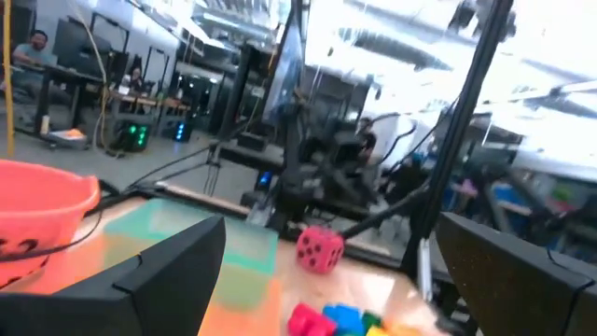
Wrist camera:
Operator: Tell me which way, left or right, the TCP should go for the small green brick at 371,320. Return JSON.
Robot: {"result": "right"}
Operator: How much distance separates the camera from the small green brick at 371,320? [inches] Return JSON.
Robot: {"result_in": 18.7}
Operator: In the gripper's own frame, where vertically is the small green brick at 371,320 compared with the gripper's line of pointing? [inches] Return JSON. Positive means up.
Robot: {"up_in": -12.9}
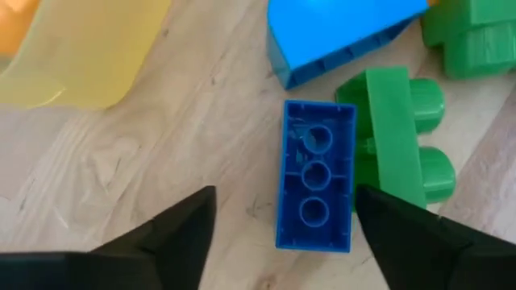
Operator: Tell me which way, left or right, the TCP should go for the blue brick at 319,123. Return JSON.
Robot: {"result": "right"}
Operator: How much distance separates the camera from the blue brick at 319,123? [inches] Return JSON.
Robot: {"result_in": 4.5}
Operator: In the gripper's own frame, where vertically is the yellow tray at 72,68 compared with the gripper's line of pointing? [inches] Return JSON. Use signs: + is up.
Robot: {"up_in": 2.0}
